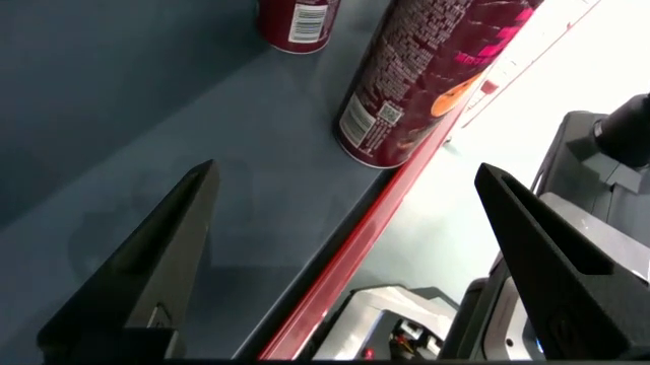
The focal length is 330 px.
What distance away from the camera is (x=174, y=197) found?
9.9 cm

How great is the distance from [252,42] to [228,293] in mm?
192

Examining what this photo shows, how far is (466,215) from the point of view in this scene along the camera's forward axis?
1.462m

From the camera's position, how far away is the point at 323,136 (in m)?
0.240

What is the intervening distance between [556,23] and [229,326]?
1054 mm

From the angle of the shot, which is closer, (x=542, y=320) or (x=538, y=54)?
(x=542, y=320)

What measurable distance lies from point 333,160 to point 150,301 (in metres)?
0.172

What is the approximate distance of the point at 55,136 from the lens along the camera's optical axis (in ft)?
0.634

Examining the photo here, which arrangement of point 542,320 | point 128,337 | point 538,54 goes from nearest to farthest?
point 128,337, point 542,320, point 538,54

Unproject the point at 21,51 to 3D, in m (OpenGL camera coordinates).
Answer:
(-0.192, 0.088, -0.211)

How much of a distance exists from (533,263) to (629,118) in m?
0.512

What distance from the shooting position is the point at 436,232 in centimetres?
137.8

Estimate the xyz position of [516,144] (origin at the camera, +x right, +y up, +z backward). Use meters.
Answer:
(0.967, 0.227, -1.667)

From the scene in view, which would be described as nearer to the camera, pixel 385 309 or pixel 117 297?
pixel 117 297

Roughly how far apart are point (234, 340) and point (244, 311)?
0.047 ft

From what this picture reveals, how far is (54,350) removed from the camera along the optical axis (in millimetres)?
62

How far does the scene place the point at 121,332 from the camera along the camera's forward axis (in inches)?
2.52

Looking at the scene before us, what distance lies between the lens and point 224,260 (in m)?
0.187

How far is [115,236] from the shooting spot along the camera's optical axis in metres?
0.178

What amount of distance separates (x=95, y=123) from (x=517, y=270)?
0.233 m

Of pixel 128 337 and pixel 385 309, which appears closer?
pixel 128 337

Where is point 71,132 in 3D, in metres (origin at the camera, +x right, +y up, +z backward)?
(-0.150, 0.034, -0.197)

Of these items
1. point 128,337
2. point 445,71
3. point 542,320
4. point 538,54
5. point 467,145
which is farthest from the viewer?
point 467,145
